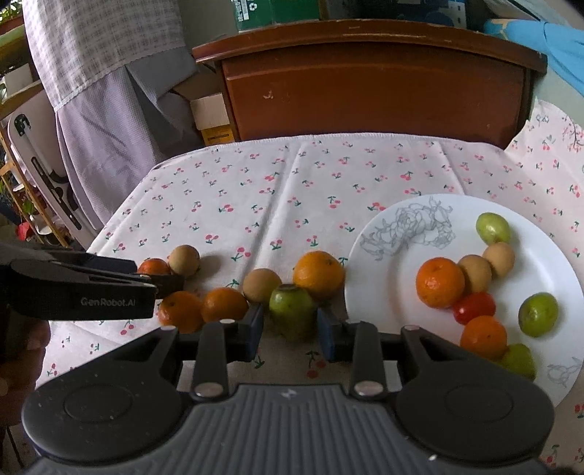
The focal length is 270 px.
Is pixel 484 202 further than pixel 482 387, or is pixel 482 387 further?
pixel 484 202

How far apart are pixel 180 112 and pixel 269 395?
590 millimetres

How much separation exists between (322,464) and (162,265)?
0.205 m

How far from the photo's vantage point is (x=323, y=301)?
0.173 metres

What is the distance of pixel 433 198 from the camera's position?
0.725 feet

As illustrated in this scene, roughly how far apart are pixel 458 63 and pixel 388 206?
0.228 meters

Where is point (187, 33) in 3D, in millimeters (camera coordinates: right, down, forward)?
(-300, -627, 578)

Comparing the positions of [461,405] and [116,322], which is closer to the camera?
[461,405]

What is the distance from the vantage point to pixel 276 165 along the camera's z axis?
326mm

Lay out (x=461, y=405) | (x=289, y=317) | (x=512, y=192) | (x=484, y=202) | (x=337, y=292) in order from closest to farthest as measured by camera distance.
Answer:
(x=461, y=405)
(x=289, y=317)
(x=337, y=292)
(x=484, y=202)
(x=512, y=192)

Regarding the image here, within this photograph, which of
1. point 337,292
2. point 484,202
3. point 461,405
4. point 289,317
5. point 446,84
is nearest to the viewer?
point 461,405

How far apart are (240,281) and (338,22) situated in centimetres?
30.3

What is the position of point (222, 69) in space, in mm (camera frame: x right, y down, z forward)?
(-96, -255, 325)

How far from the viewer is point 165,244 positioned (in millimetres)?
257

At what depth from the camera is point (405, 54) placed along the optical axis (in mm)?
251

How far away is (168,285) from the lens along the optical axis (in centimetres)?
19.4

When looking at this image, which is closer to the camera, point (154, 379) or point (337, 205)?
point (154, 379)

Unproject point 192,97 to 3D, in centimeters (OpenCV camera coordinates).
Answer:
(-21.6, -33.3, 51.8)

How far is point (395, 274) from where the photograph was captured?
0.181m

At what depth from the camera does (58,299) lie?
90mm

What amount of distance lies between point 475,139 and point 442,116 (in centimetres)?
6.4

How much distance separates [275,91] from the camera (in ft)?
1.090

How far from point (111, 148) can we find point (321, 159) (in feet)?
1.556
